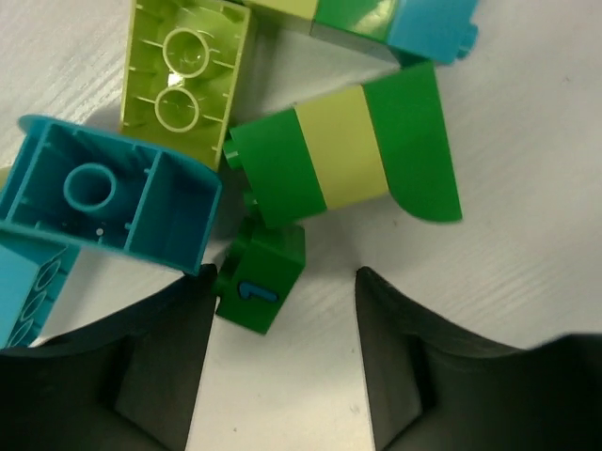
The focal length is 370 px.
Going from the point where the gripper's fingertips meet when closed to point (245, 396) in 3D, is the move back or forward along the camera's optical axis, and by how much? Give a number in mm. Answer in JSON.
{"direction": "forward", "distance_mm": 25}

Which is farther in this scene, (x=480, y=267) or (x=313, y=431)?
(x=313, y=431)

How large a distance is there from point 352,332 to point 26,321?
4.92 inches

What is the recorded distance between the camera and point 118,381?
6.8 cm

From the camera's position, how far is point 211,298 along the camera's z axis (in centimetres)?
13.5

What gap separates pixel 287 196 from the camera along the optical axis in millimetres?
106

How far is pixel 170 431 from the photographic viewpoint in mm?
96

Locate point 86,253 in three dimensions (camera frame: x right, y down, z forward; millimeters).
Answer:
(-85, 9, 146)

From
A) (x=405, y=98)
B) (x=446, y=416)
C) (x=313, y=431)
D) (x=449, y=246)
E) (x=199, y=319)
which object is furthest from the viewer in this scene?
(x=313, y=431)

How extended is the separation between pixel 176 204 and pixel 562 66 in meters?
0.134

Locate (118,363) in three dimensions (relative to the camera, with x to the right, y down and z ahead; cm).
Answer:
(-3.3, 2.5, 6.8)

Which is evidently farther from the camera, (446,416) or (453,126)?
(453,126)

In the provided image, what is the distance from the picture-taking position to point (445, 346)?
0.071 metres

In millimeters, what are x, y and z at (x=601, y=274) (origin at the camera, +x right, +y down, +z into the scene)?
(125, 18, 149)

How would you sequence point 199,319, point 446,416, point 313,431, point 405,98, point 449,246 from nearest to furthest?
point 446,416
point 405,98
point 199,319
point 449,246
point 313,431

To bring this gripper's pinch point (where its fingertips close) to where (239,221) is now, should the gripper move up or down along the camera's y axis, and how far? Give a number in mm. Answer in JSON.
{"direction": "up", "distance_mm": 21}

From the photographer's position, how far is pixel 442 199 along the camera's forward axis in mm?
105

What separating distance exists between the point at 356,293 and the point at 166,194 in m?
0.075

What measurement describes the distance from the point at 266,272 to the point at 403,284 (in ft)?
0.209

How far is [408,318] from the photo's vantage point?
0.090 meters

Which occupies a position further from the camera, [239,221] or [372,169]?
[239,221]

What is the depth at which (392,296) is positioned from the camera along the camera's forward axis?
4.20 inches

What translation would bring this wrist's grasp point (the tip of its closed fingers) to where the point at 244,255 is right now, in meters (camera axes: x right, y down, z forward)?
(-0.011, -0.009, -0.032)

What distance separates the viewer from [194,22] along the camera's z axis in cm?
10.2

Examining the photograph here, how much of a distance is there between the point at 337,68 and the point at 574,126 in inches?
3.39

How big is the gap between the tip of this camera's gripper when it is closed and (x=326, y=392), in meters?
0.067

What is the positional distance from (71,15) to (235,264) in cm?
9.5
